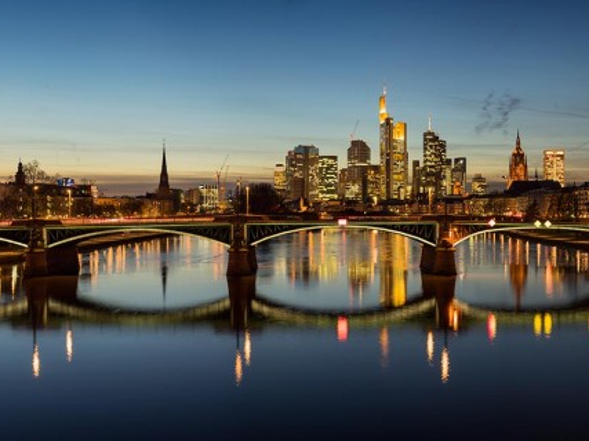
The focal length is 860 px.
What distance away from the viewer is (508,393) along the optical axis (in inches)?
1477

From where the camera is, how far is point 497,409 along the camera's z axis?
3476 centimetres

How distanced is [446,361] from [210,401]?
13.9 metres

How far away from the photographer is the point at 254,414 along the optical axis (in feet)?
114

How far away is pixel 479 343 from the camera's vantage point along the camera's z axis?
49772mm

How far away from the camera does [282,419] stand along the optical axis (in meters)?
33.9

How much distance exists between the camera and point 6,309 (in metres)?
65.9

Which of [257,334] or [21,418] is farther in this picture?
[257,334]

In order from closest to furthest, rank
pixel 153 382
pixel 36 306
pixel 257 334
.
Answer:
pixel 153 382 < pixel 257 334 < pixel 36 306

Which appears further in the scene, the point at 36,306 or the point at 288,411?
the point at 36,306

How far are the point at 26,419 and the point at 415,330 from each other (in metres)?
27.4

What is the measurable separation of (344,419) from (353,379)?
7.15 m

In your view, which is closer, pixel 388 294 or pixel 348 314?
pixel 348 314

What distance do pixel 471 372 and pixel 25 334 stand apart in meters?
28.4

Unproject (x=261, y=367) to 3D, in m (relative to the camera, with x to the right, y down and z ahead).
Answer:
(-1.65, 7.45, 43.97)

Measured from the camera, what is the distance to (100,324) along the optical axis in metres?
58.5

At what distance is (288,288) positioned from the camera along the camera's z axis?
258ft

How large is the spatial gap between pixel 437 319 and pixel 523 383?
20.1 m

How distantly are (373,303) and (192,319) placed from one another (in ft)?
50.2

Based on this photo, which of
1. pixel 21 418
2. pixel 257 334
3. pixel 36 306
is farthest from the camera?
pixel 36 306

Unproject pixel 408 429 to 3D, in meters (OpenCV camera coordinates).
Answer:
(4.29, 7.81, 32.10)

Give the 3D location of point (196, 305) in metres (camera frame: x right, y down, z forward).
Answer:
(-7.60, 6.63, 68.01)

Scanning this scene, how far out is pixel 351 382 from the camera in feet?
132
